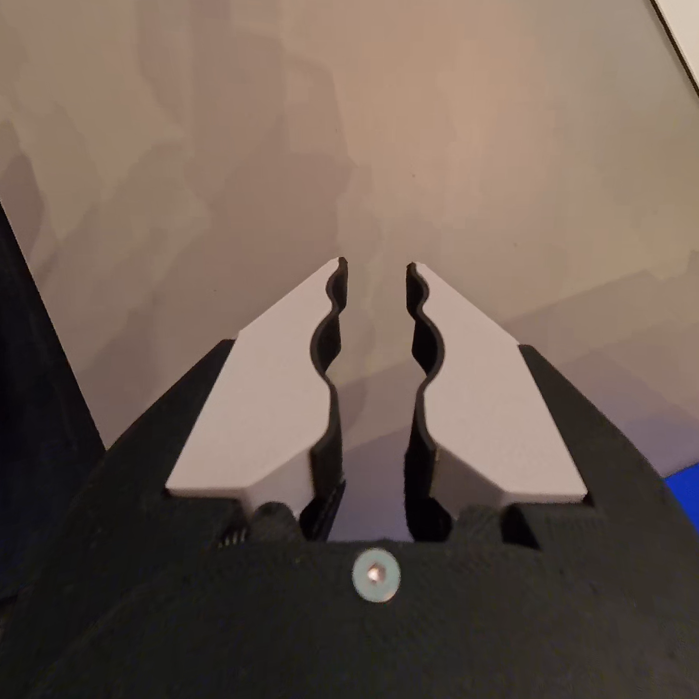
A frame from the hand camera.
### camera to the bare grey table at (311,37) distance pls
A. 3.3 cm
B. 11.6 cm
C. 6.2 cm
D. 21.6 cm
D. 21.6 cm

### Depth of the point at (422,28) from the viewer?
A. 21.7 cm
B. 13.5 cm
A. 21.7 cm

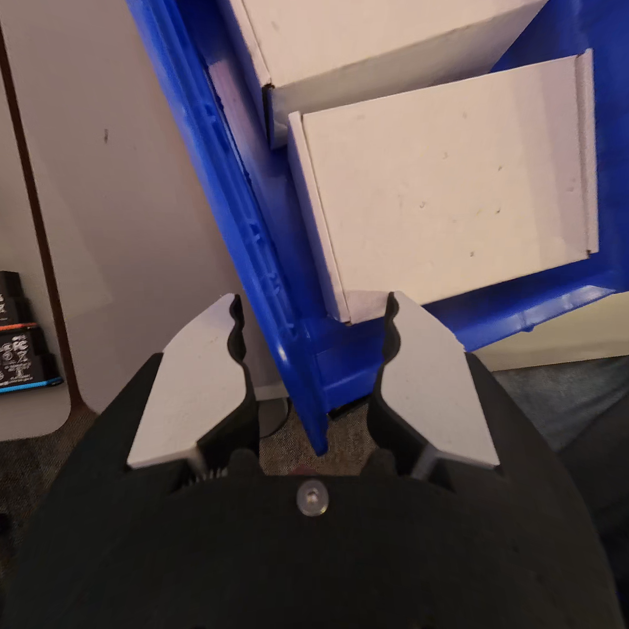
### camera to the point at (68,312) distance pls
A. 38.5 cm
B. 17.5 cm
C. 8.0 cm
B. 17.5 cm

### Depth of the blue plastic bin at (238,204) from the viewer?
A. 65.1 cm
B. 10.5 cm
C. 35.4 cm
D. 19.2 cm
B. 10.5 cm

